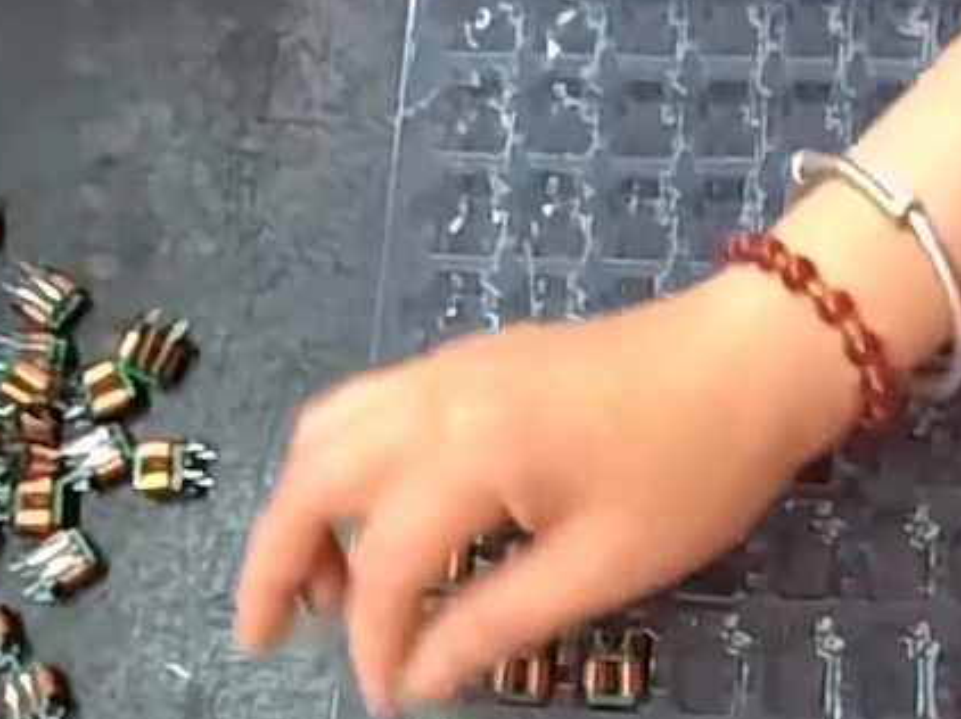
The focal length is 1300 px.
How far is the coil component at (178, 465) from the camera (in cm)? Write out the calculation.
Endpoints: (130, 469), (214, 469)
Physical size ~ 2.3 cm
Size in the image = 214 - 130 = 84 px
Depth = focal length * physical size / size in the image = 1300 * 2.3 / 84 = 35.6 cm
